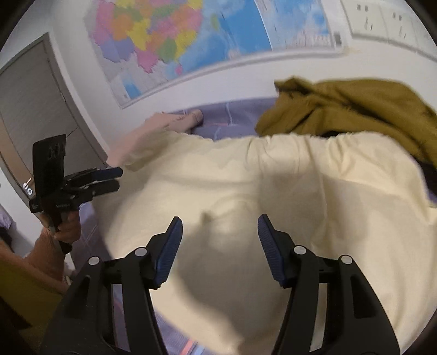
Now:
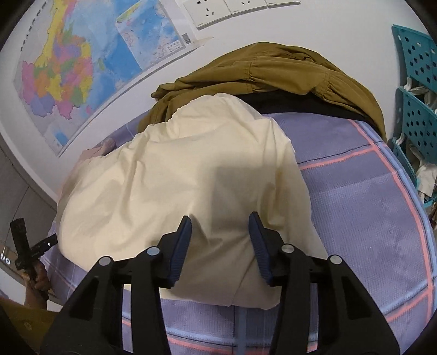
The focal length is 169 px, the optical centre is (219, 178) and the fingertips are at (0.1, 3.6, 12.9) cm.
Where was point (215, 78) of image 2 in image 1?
[385, 116]
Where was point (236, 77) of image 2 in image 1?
[410, 133]
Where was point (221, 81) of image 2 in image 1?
[390, 123]
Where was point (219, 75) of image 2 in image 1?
[393, 117]
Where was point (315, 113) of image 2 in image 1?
out of view
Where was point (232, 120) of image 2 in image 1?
[411, 195]
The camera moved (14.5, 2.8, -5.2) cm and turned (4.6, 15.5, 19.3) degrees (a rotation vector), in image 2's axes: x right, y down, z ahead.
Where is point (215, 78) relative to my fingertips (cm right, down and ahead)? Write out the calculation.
Same point in image 1: (385, 116)
Lens distortion: too large to triangulate
Estimated depth ≈ 22.4 cm
Right of the camera ≈ -0.6 cm
Down from the camera ≈ -15.2 cm
From the fingertips = (right, down, depth) - fingertips = (-0.6, -15.2, 22.4) - (0.1, 3.6, 12.9) = (-0.7, -18.8, 9.5) cm
Between the fingers? no
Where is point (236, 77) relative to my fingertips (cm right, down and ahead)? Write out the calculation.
Same point in image 1: (410, 133)
Lens distortion: too large to triangulate
Estimated depth ≈ 20.2 cm
Right of the camera ≈ 2.4 cm
Down from the camera ≈ -14.0 cm
From the fingertips = (right, down, depth) - fingertips = (2.4, -14.0, 20.2) - (0.1, 3.6, 12.9) = (2.3, -17.6, 7.3) cm
Between the fingers? no
